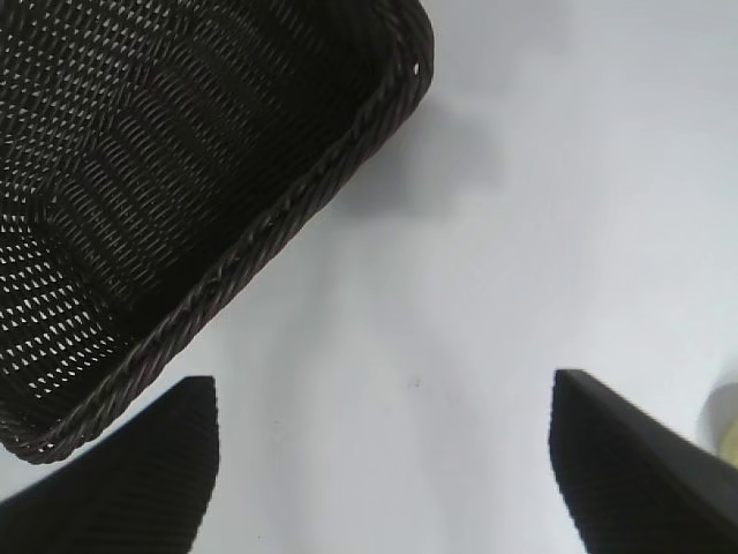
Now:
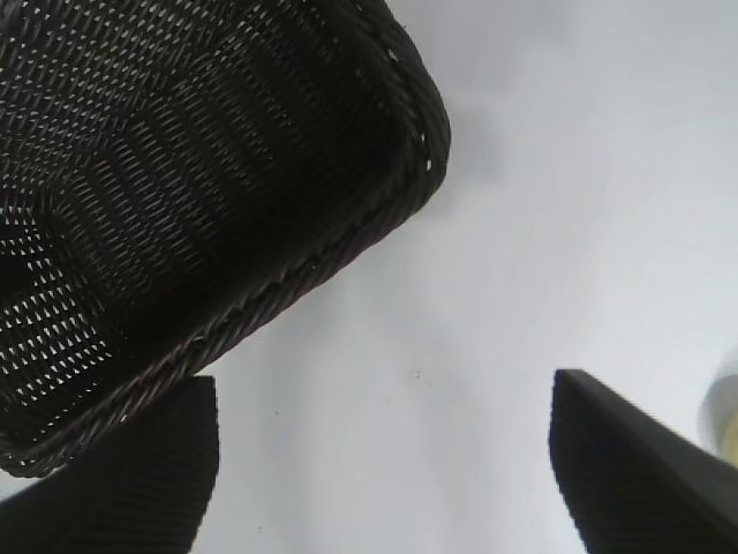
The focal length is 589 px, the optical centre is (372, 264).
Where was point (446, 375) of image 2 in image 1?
[443, 381]
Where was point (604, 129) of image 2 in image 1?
[602, 132]
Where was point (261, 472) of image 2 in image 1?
[255, 480]
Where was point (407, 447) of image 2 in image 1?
[404, 454]
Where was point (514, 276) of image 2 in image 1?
[512, 280]
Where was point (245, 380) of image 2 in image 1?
[239, 386]
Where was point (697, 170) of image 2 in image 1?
[695, 172]
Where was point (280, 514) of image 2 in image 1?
[275, 522]
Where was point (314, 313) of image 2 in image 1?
[309, 318]
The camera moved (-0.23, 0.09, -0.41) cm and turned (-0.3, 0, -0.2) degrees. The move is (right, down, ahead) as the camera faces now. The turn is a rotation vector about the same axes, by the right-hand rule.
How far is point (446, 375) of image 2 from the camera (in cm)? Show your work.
Match in image 1: (443, 381)
Lens distortion: small
With the camera's turn undone = (443, 381) rotated by (0.3, 0, 0.2) degrees = (443, 378)
Parallax in x = 443 − 446 = -3 px, too small to triangulate
Depth by eye ≈ 32.2 cm
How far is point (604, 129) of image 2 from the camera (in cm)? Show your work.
Match in image 1: (602, 132)
Lens distortion: small
With the camera's turn undone = (602, 132) rotated by (0.3, 0, 0.2) degrees = (603, 130)
Parallax in x = 603 − 604 = -1 px, too small to triangulate
Depth by eye ≈ 30.5 cm
